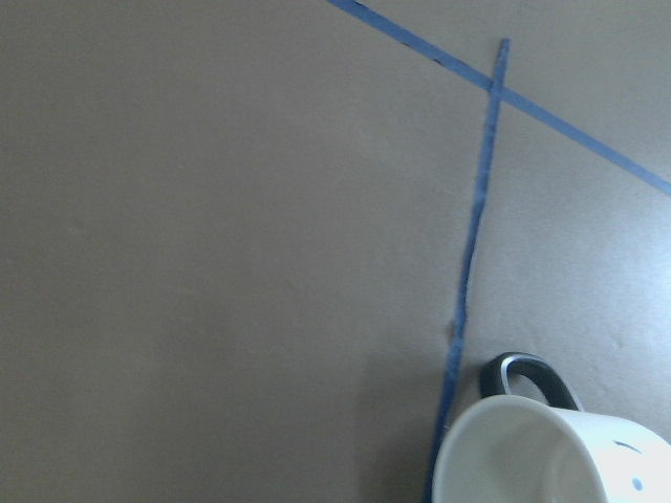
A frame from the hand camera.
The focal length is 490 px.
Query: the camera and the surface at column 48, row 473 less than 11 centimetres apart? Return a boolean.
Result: False
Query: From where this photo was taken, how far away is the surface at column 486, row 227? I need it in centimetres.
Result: 33.2
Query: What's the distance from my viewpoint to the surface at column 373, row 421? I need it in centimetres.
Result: 28.4
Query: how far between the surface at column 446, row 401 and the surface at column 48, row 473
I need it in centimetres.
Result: 21.8
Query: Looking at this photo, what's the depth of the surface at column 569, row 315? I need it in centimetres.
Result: 36.1
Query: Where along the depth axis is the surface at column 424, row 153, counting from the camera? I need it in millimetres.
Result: 322
